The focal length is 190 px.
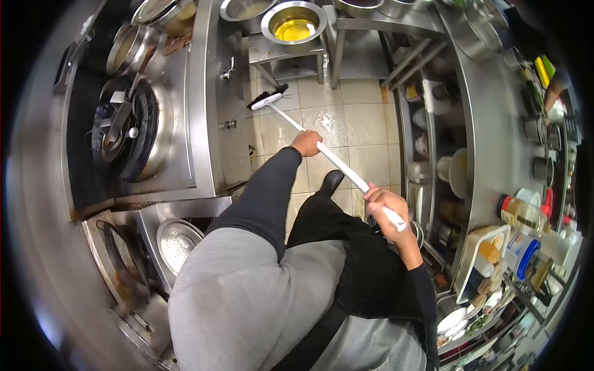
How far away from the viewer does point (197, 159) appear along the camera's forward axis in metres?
0.592

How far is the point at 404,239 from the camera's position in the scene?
13.02 inches

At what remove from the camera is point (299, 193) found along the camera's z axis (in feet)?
4.529

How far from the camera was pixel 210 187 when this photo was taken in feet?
1.974

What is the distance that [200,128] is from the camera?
0.573 m

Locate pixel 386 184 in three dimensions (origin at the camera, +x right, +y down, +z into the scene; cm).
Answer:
(64.9, -2.4, 129.8)

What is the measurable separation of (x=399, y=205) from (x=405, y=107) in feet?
3.396

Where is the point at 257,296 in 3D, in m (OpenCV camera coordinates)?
(-0.031, 0.082, 0.126)

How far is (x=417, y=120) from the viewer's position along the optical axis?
38.43 inches

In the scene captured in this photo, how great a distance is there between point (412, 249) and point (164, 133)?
2.988 feet

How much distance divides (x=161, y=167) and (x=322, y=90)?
113.6 centimetres

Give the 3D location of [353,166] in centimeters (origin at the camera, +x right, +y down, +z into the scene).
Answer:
(39.9, -15.2, 132.7)

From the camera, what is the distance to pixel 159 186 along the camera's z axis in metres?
0.707

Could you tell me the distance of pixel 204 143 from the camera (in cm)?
57.8

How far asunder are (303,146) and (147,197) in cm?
73.0

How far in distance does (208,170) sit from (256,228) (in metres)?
0.473

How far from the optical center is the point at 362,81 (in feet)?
3.885
